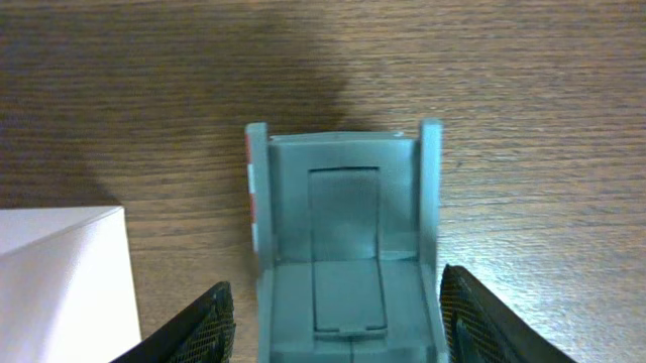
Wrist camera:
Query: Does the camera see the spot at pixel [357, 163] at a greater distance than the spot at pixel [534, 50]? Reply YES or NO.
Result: NO.
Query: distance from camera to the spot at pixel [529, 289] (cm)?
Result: 15.6cm.
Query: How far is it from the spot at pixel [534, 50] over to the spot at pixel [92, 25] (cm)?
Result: 18.6cm.
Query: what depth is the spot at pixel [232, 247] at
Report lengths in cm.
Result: 15.0cm.
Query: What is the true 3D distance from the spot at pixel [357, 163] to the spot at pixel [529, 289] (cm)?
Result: 12.7cm.
